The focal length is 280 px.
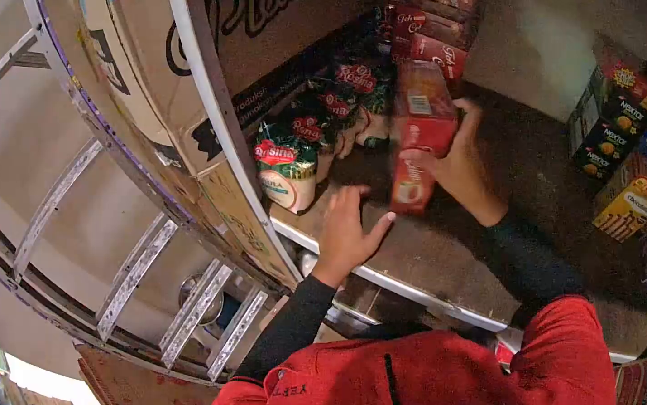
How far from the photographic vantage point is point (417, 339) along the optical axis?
0.296m

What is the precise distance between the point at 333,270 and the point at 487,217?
216 mm

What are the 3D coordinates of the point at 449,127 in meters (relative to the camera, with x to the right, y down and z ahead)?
(0.145, -0.086, 0.291)

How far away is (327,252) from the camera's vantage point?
399 millimetres

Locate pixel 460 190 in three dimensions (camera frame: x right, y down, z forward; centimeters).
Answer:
(16.0, -1.2, 29.8)

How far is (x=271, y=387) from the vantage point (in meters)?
0.264

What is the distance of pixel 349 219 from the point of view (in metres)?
0.396

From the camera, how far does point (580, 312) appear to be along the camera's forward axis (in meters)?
0.199

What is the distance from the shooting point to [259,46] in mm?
315

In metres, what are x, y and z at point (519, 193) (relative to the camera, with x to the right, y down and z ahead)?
(0.348, -0.008, 0.408)

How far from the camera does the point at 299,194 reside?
42.2cm

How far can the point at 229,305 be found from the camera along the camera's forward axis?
1421 mm

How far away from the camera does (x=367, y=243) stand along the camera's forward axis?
0.386 m
